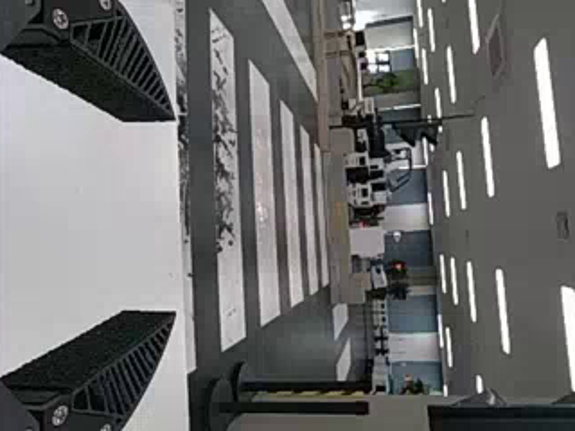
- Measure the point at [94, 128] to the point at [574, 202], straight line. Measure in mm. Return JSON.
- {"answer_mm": 3929}
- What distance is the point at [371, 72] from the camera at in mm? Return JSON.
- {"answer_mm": 12176}
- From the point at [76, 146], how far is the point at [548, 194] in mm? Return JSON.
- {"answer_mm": 4412}
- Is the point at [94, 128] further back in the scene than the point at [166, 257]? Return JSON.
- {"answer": false}
